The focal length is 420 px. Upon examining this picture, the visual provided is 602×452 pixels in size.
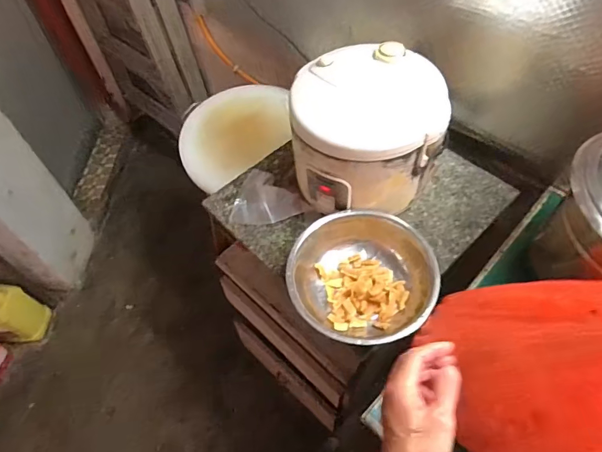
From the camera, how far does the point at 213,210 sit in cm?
86.7

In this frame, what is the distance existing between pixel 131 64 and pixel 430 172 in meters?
1.622

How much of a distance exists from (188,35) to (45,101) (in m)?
0.708

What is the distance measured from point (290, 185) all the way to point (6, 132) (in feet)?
3.126

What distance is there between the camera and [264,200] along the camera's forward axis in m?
0.838

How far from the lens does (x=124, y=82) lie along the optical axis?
2.012 m

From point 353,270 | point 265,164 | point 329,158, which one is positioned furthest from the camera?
point 265,164

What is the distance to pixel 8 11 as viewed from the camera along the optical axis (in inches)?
59.78

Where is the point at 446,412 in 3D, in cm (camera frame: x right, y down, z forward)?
(13.7, 17.5, 39.1)

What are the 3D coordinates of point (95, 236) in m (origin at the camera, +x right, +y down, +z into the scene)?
(-0.863, 0.043, 1.743)

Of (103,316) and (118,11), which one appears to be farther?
(118,11)

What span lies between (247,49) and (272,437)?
1252 mm

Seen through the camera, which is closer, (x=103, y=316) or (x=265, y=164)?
(x=265, y=164)

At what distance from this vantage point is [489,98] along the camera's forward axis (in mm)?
965

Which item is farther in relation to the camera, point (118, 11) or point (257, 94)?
point (118, 11)

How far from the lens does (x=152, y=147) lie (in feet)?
7.535

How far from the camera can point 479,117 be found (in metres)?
0.997

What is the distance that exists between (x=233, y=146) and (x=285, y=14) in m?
0.353

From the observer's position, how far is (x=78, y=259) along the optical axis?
1.608m

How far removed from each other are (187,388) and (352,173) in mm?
1234

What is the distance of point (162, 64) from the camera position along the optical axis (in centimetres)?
149.4

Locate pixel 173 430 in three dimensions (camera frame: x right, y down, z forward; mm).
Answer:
(-440, 703, 1430)

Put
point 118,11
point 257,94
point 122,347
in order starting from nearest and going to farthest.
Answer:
point 257,94 < point 122,347 < point 118,11
